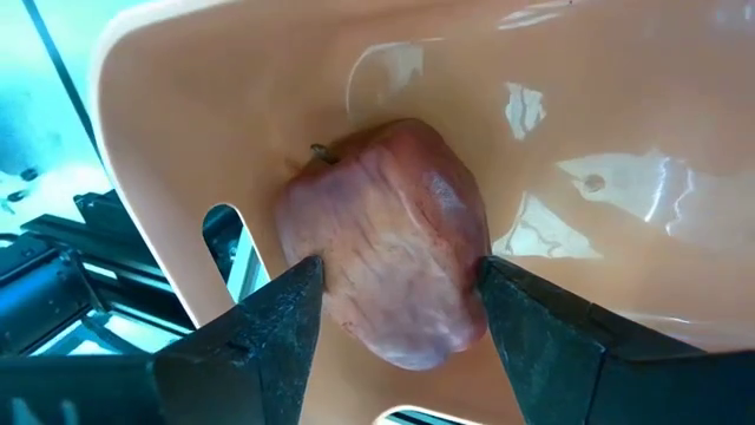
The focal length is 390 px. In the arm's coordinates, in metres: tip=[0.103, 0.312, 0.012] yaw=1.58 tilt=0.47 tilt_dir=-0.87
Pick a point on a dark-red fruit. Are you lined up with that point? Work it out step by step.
Dark-red fruit: at (395, 237)
Spot straight below the gripper: (413, 279)
Error right in the picture ≈ -0.006 m
Error up in the picture ≈ 0.013 m
Picture right, in the arm's axes = (cos(yaw), sin(yaw)) = (cos(1.58), sin(1.58)) = (-0.009, 1.000)
Picture up, in the arm's axes = (-sin(yaw), cos(yaw)) = (-1.000, -0.009)
Move = error right × picture right + error up × picture up = -0.006 × (-0.009, 1.000) + 0.013 × (-1.000, -0.009) = (-0.013, -0.006) m
Goal = tip + move = (0.103, 0.312) + (-0.013, -0.006) = (0.090, 0.306) m
Distance to move = √((-0.013)² + (-0.006)²) = 0.014 m
Lined up (within 0.02 m)? 0.014 < 0.02, so yes
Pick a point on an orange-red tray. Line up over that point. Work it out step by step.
Orange-red tray: at (590, 177)
Spot straight below the gripper: (413, 279)
Error right in the picture ≈ 0.043 m
Error up in the picture ≈ 0.018 m
Picture right, in the arm's axes = (cos(yaw), sin(yaw)) = (cos(1.58), sin(1.58)) = (-0.009, 1.000)
Picture up, in the arm's axes = (-sin(yaw), cos(yaw)) = (-1.000, -0.009)
Move = error right × picture right + error up × picture up = 0.043 × (-0.009, 1.000) + 0.018 × (-1.000, -0.009) = (-0.018, 0.043) m
Goal = tip + move = (0.103, 0.312) + (-0.018, 0.043) = (0.085, 0.355) m
Distance to move = √((-0.018)² + 0.043²) = 0.047 m
Lined up to begin with (within 0.02 m)? 0.047 ≥ 0.02, so no
